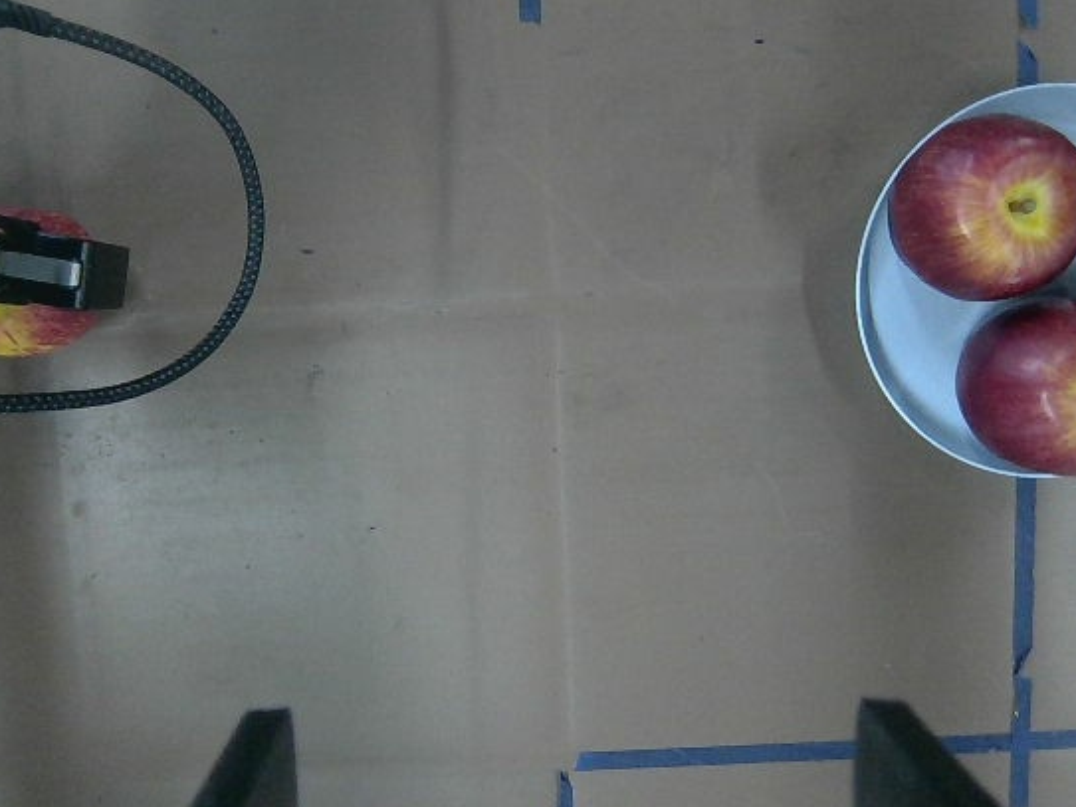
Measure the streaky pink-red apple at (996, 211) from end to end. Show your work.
Physical size: about 7.7 cm
Opposite edges: (926, 141), (1058, 273)
Apparent size = sqrt((1058 - 926)^2 + (273 - 141)^2) = 187 px
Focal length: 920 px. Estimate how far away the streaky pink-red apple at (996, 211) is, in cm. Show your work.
Depth = focal length * physical size / apparent size = 920 * 7.7 / 187 = 37.9 cm
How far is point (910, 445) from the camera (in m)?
0.46
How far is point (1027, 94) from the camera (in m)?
0.42
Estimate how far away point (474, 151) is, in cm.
44.1
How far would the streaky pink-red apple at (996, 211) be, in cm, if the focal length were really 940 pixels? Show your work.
Depth = focal length * physical size / apparent size = 940 * 7.7 / 187 = 38.7 cm
